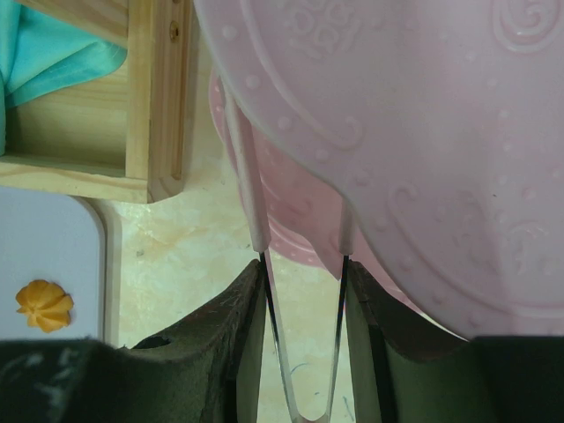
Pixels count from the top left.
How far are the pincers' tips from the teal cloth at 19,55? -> My estimate: 0.256 m.
